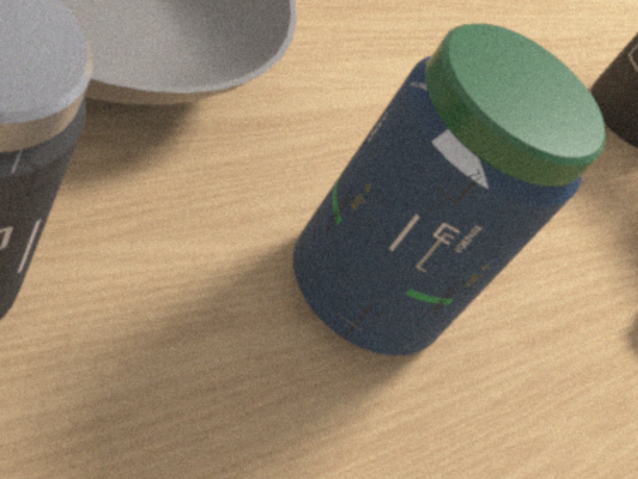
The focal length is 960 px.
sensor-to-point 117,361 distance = 34.6 centimeters
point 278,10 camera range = 46.3 centimeters
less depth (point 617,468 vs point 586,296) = Point 617,468
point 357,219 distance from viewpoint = 36.4 centimeters
